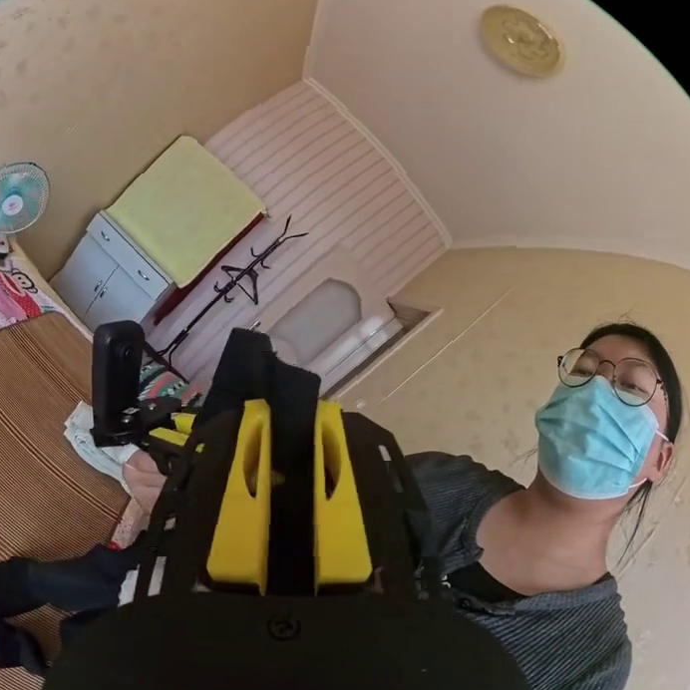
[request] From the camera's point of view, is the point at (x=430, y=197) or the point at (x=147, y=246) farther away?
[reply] The point at (x=430, y=197) is further away.
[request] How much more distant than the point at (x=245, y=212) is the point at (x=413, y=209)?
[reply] The point at (x=413, y=209) is 2.4ft farther back.
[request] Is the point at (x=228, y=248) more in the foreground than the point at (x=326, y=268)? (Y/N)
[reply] Y
